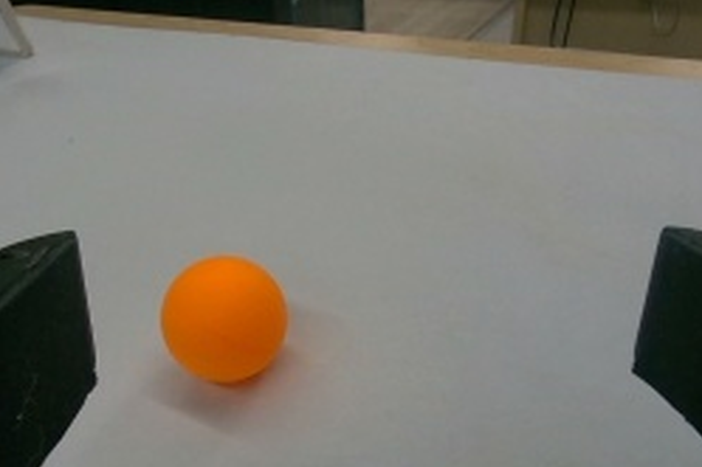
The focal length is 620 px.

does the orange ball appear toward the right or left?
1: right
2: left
2
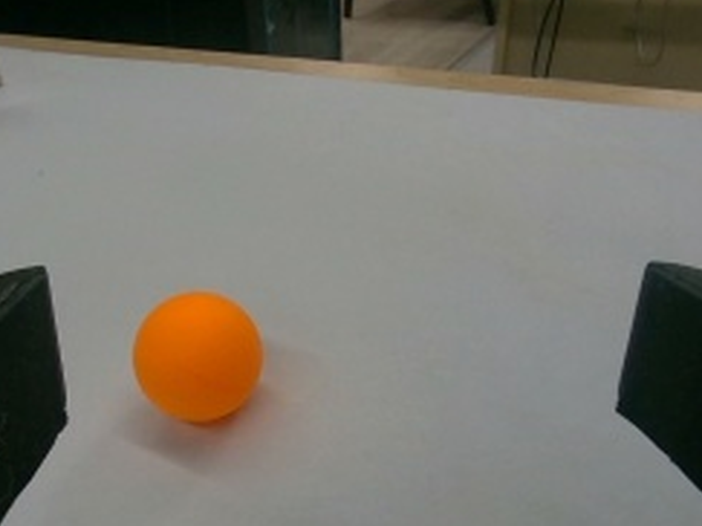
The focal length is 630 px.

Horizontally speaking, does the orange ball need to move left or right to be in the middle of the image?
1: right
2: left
1
